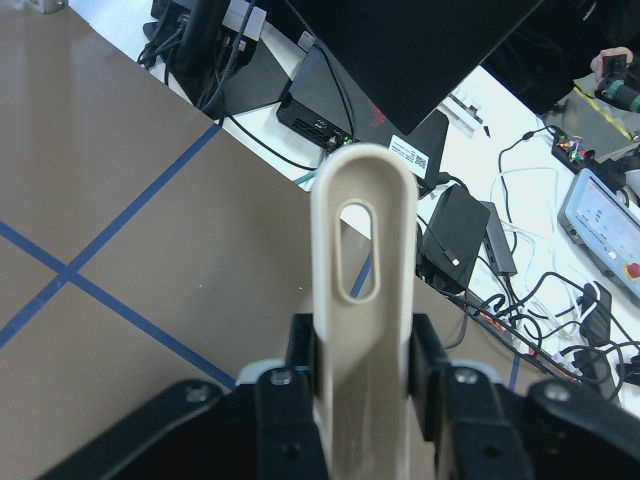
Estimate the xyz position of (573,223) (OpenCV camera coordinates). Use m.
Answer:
(0.467, -0.028, 0.866)

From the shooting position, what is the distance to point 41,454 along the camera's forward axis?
334 mm

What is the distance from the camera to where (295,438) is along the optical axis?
86mm

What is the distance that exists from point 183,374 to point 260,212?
20.0 cm

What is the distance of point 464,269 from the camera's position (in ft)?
2.265

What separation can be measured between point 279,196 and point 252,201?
0.038m

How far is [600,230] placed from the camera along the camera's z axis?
35.28 inches

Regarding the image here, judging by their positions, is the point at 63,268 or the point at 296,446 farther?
the point at 63,268

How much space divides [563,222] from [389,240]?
85.6 centimetres

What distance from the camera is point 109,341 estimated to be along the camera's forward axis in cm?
39.3

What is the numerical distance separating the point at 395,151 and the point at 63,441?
0.558 meters

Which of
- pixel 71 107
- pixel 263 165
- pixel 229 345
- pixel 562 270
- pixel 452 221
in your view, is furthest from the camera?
pixel 562 270

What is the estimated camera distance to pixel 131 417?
0.309ft

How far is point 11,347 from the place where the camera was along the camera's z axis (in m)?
0.355

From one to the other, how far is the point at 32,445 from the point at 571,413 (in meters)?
0.371

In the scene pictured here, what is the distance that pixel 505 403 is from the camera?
0.348 ft

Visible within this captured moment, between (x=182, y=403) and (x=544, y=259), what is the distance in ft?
2.719

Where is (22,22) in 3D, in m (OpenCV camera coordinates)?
(-0.325, -0.232, 0.494)

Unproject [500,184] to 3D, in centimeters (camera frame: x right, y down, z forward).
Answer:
(32.8, -10.1, 86.2)

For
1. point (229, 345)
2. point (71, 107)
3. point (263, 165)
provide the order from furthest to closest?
1. point (263, 165)
2. point (71, 107)
3. point (229, 345)

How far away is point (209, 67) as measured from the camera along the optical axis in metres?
0.641

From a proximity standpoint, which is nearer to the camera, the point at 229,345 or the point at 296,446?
the point at 296,446

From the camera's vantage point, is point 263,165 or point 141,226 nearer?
point 141,226
